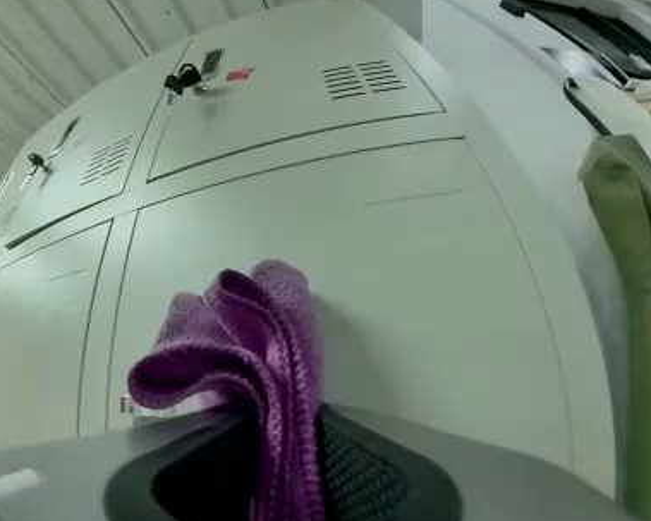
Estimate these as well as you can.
Q: distance camera pixel x=224, y=69
Give it in cm. Number only.
A: 28.0
Q: Distance of the cloth @ x=255, y=358 from the lens, in cm? Number only.
A: 9.2
Q: Give the 3D distance separating pixel x=110, y=71 and the cloth @ x=255, y=358. Give it in cm. Number only.
A: 201.4
Q: Note to self: check how much farther pixel x=110, y=71 is from the camera than pixel x=93, y=274. Give it in cm. Number only.
A: 92.1
Q: Report the point-to-point distance between pixel x=201, y=164 and pixel x=344, y=47. Give it in cm. Number only.
A: 21.9
Q: i need the depth for pixel x=255, y=85
Give it in cm. Number only.
A: 24.7
Q: What's the range from the camera to pixel x=67, y=272, in cm? Number only.
A: 17.3
